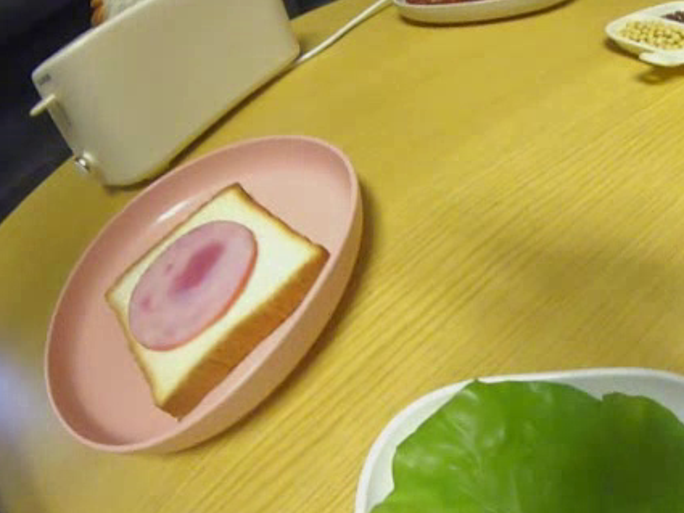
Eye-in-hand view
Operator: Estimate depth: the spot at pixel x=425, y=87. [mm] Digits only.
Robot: 391
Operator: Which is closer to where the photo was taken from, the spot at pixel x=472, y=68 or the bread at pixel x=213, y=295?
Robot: bread at pixel x=213, y=295
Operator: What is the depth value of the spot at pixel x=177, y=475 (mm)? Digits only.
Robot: 230
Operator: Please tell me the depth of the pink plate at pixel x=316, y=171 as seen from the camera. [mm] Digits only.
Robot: 308
